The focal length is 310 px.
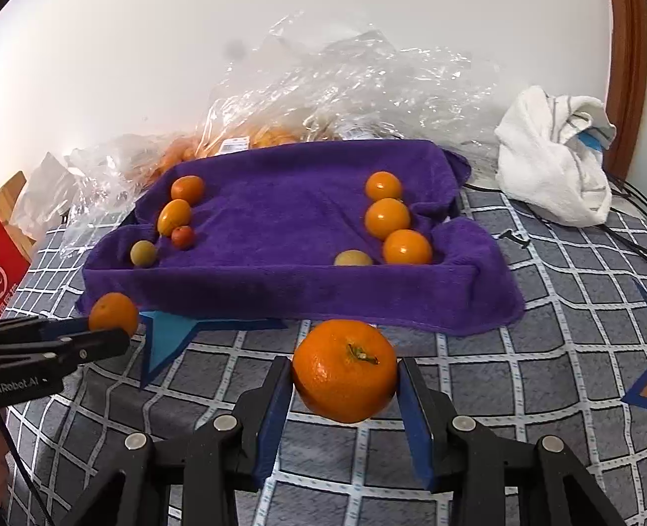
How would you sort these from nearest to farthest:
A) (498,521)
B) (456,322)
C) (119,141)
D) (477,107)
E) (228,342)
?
(498,521) → (456,322) → (228,342) → (477,107) → (119,141)

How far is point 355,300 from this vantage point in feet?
0.60

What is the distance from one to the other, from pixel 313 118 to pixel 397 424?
39.5 centimetres

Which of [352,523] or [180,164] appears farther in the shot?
[180,164]

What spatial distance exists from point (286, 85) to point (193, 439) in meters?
0.46

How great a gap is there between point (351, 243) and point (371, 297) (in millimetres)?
68

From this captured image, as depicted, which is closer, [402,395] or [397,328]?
[402,395]

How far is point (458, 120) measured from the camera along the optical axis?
0.35 metres

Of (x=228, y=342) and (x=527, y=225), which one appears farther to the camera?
(x=527, y=225)

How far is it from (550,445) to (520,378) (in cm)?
9.8

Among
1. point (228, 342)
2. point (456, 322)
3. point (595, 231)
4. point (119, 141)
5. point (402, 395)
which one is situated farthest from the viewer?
point (119, 141)

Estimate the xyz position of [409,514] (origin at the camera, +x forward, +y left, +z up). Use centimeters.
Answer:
(9.9, -3.7, -11.2)

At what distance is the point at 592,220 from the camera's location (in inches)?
7.89

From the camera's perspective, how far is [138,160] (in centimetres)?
39.2

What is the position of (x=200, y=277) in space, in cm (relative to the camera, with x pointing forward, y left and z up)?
(19.3, 8.2, -0.9)

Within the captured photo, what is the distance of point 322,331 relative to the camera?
0.11m

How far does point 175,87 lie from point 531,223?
1.909 ft

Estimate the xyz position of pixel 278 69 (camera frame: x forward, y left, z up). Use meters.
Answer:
(0.391, 0.071, 0.289)

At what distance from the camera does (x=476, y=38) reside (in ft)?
1.08

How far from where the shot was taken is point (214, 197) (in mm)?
341

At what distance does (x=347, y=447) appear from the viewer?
129 millimetres

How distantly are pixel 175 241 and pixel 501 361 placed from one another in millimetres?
276

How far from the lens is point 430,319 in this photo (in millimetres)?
171
